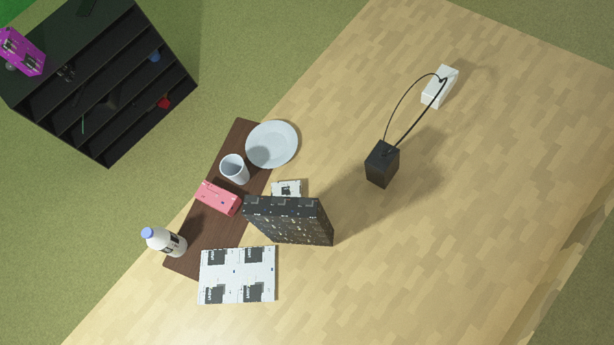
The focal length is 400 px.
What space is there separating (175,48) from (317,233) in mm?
2020

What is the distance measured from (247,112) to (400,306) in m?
1.52

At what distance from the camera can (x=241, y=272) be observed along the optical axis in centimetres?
118.1

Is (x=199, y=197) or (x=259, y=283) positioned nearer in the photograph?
(x=259, y=283)

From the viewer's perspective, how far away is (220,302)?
115.7 cm

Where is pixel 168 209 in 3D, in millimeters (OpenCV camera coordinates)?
(-736, 199, 2144)

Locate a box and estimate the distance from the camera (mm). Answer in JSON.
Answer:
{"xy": [289, 219], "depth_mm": 941}

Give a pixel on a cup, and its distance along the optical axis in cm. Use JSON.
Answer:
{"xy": [234, 167], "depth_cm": 129.9}

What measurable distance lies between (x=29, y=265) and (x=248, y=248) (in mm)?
1660

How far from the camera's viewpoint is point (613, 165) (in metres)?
1.11

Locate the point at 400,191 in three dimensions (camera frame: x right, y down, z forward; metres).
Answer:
(0.279, 0.056, 1.200)

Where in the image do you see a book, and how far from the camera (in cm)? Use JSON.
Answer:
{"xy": [237, 275], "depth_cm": 117.9}

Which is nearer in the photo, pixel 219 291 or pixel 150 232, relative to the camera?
pixel 150 232

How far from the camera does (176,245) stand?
1.20 metres

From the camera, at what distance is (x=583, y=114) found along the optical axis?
118.6 cm

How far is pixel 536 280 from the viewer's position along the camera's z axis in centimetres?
103.9

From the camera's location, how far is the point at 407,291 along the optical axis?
1087mm

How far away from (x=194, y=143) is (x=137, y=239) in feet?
1.96

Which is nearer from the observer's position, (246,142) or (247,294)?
(247,294)

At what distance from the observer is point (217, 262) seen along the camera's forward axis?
1206 mm
